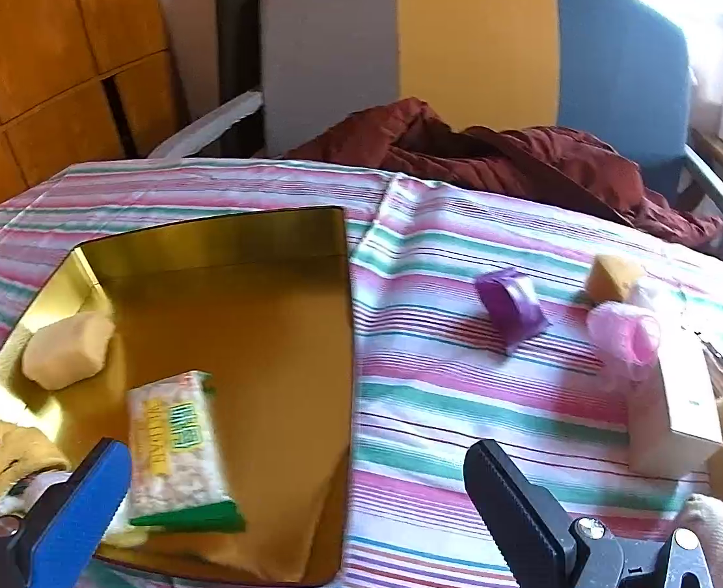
**Question:** Could you estimate how far pixel (x=286, y=469) is from the camera? Use m.
**Answer:** 0.214

**Question:** Depth estimate for pixel (x=593, y=475), please. Use m.
**Answer:** 0.202

**Question:** I want to know how far pixel (x=382, y=430) is from the camera. Use m.
**Answer:** 0.231

**Question:** Check which of pixel (x=216, y=84) and pixel (x=139, y=178) is farther from the camera.
**Answer:** pixel (x=216, y=84)

**Question:** Depth of pixel (x=477, y=299) from the viewer? Use m.
**Answer:** 0.317

